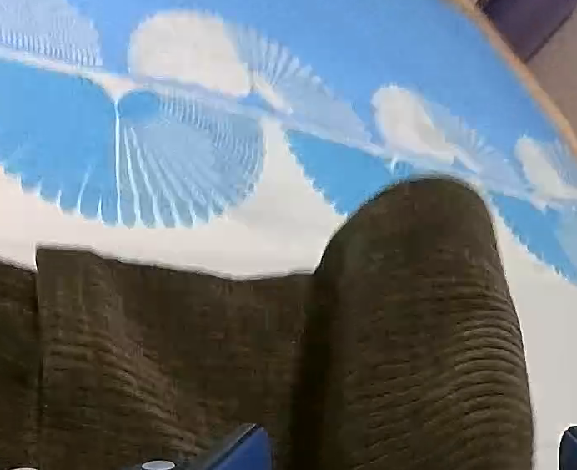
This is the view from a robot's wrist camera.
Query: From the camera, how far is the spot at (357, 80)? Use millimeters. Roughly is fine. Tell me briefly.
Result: It's roughly 738 millimeters from the lens.
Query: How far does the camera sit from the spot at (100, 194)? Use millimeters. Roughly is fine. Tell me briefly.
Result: Close to 388 millimeters.
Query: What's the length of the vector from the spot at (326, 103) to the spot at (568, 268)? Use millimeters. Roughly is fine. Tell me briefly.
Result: It's about 365 millimeters.
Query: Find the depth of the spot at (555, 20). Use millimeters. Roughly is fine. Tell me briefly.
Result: I'd estimate 1465 millimeters.
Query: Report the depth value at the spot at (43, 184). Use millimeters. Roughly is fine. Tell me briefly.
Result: 366 millimeters or so.
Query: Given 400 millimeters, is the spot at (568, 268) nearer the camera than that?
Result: no
